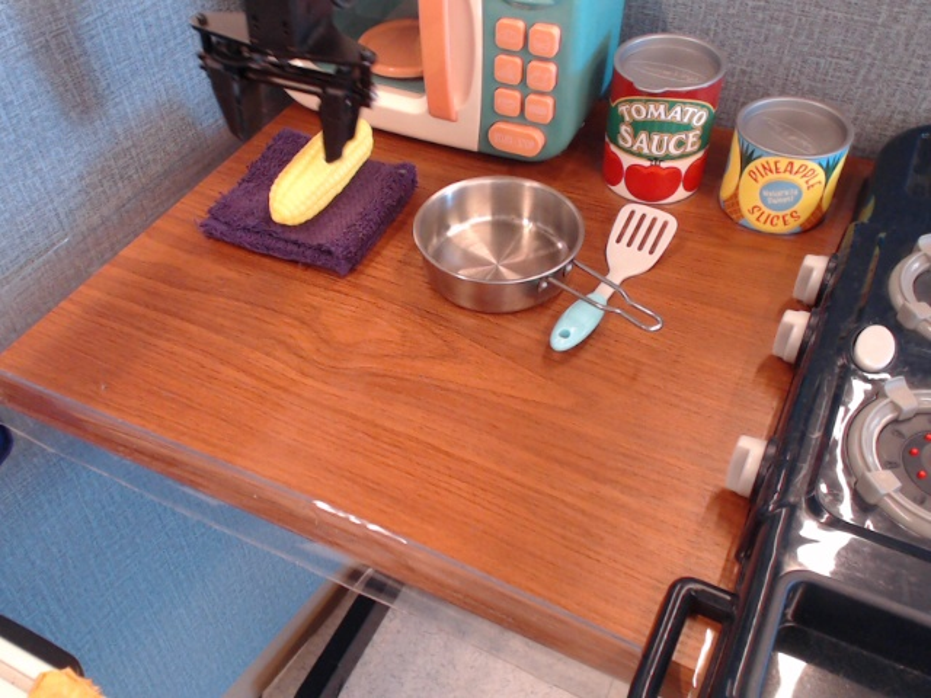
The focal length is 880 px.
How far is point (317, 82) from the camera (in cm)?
47.2
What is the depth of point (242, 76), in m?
0.48
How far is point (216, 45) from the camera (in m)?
0.47
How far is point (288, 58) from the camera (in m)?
0.46
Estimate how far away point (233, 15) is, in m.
0.47
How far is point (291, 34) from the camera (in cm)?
44.5
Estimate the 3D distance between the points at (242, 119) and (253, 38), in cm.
5.8
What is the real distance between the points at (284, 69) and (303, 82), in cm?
1.4
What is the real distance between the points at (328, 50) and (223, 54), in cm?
6.1
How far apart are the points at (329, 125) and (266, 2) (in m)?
0.07
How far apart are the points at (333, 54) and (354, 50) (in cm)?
1.1
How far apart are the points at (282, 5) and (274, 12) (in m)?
0.007
